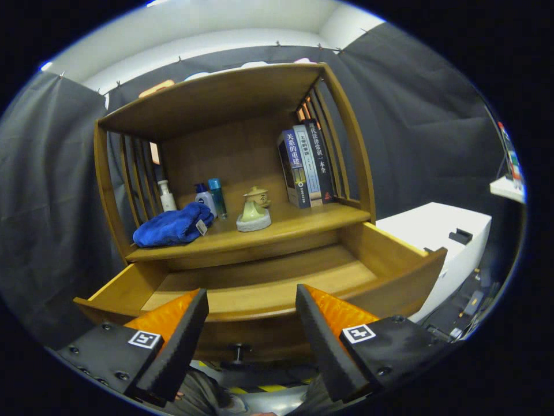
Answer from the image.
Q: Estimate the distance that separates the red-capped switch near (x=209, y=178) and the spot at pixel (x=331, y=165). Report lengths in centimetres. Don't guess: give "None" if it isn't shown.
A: None
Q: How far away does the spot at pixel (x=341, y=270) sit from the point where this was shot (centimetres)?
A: 38.1 cm
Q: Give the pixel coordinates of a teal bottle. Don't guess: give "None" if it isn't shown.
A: (x=217, y=197)
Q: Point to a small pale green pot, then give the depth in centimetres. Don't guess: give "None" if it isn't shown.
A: (x=255, y=210), 41.7 cm
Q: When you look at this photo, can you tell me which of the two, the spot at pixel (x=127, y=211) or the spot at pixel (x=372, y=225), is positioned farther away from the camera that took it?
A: the spot at pixel (x=127, y=211)
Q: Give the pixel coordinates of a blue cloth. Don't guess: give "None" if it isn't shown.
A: (x=171, y=227)
